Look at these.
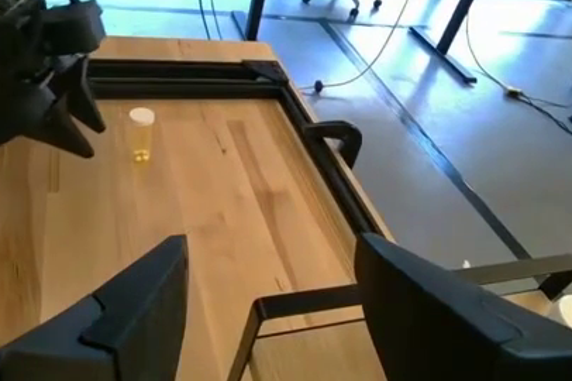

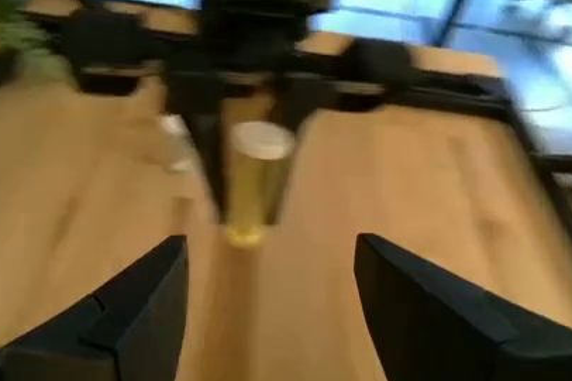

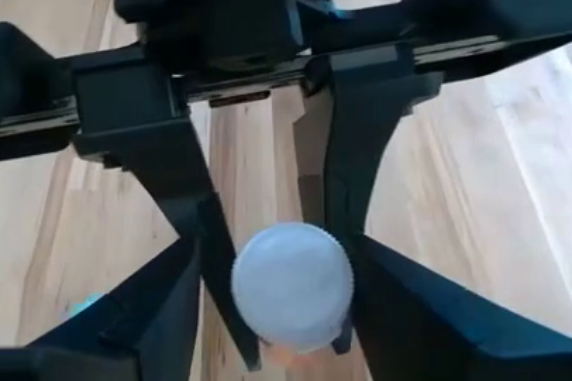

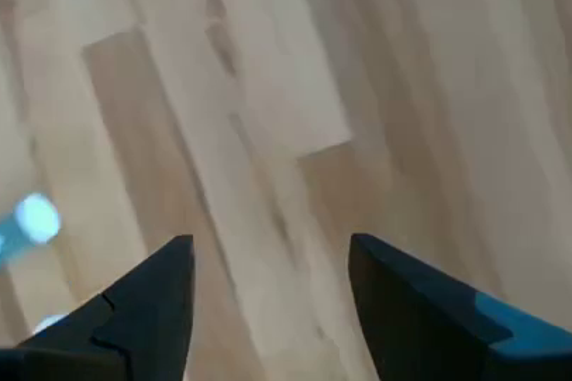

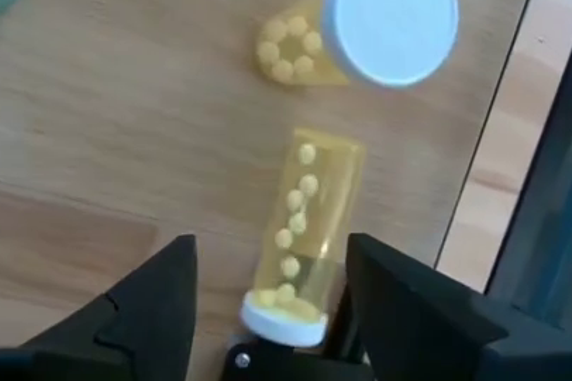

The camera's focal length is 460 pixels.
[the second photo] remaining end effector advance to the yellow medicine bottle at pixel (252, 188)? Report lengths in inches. 4.2 in
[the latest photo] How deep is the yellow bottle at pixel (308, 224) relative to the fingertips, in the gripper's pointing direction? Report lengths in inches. 1.4 in
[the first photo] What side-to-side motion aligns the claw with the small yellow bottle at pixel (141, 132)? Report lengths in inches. 4.5 in left
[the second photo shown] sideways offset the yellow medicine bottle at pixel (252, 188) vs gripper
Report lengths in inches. 0.1 in left
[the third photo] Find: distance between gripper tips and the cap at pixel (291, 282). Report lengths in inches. 0.4 in
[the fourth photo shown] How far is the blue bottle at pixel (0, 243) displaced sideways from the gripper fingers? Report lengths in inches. 6.0 in left
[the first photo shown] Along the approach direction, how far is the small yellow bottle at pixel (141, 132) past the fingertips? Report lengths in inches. 15.4 in
